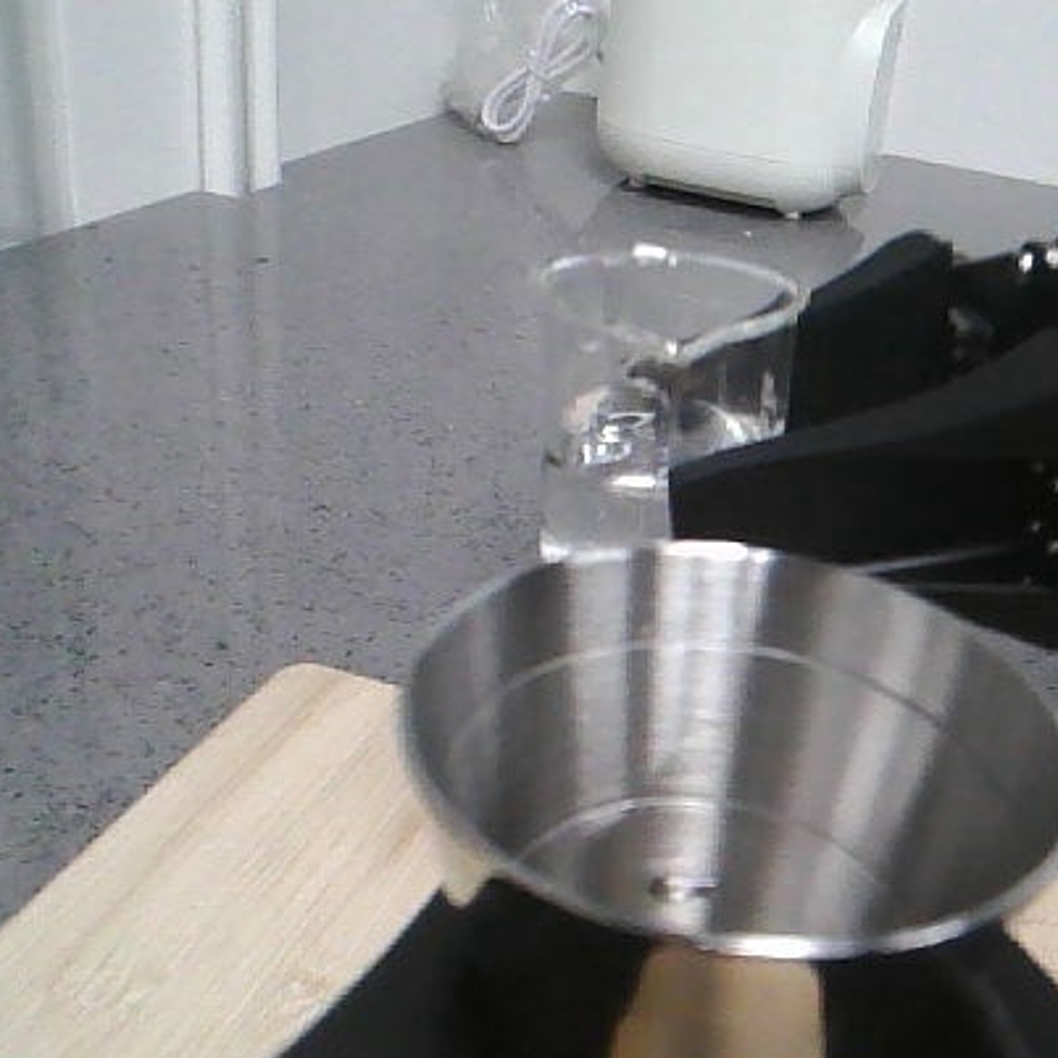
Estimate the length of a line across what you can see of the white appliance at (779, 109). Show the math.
True span ≈ 21.2 cm
Endpoints: (598, 109), (885, 109)
Span in pixels = 885 - 598 = 287 px
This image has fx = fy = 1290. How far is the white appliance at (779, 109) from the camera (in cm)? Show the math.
Depth = focal length × true span / span in pixels = 1290 × 21.2 / 287 = 95.3 cm
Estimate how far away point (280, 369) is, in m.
0.578
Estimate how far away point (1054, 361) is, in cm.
21.5
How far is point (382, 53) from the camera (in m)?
0.998
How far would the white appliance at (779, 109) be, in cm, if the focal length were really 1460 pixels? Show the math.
Depth = focal length × true span / span in pixels = 1460 × 21.2 / 287 = 107.8 cm
